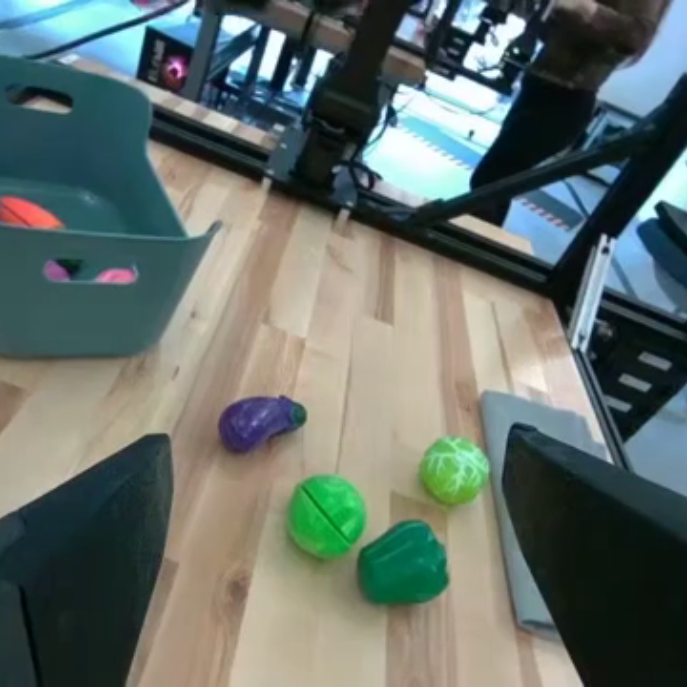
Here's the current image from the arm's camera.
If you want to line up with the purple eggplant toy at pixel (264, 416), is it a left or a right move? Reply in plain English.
Going by the photo, left.
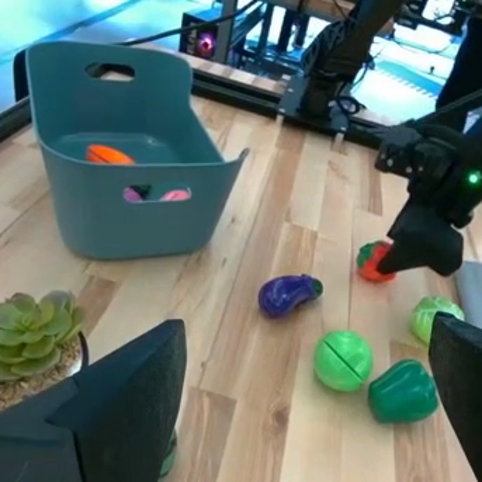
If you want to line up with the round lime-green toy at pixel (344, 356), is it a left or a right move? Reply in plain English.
Going by the photo, right.
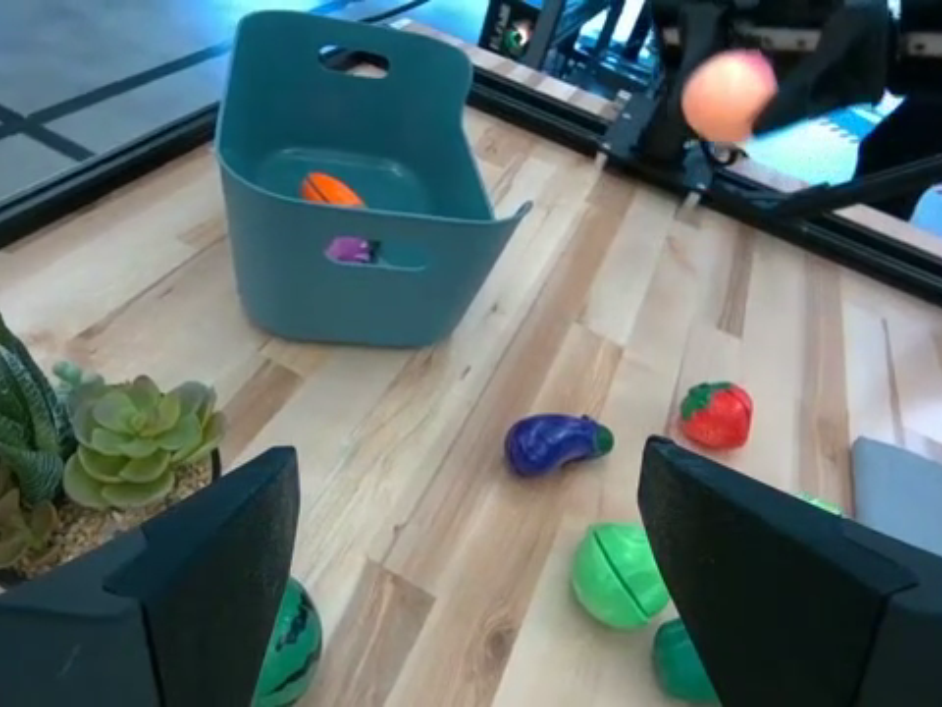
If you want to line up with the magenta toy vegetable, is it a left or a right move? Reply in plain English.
Going by the photo, right.
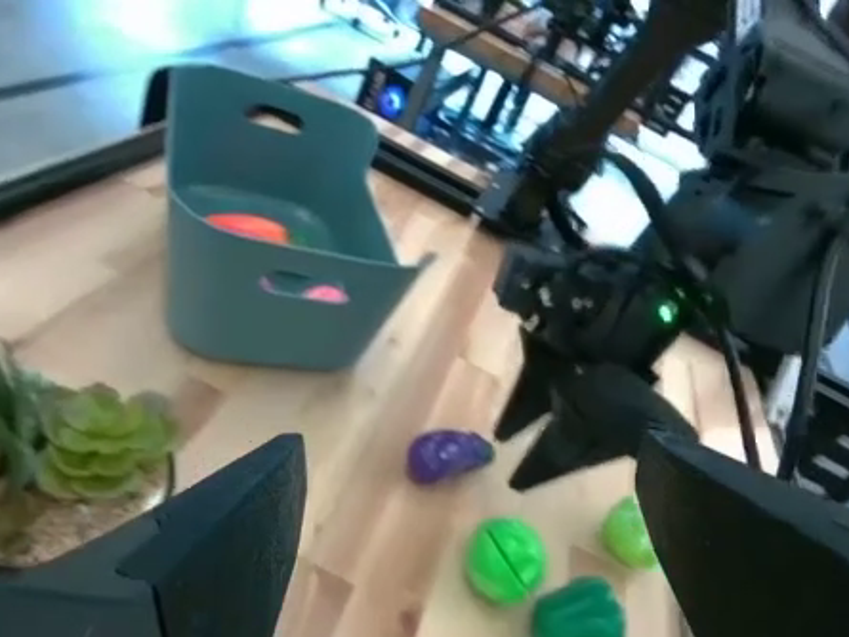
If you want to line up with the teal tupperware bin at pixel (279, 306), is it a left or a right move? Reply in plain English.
Going by the photo, left.
